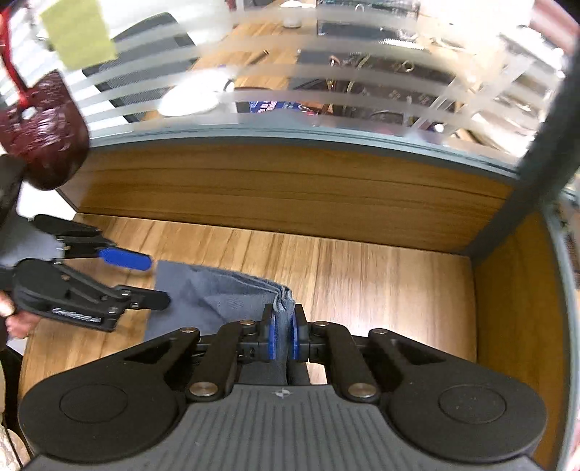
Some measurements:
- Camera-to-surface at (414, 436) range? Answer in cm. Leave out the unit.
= 3.8
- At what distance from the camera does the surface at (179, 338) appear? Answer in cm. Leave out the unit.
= 7.7
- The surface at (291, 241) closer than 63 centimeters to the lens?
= Yes
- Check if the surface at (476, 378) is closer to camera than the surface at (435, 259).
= Yes
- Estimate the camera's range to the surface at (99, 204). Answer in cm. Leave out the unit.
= 29.6
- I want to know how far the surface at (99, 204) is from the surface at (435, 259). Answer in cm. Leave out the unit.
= 42.7
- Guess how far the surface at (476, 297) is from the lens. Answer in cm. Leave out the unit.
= 22.7
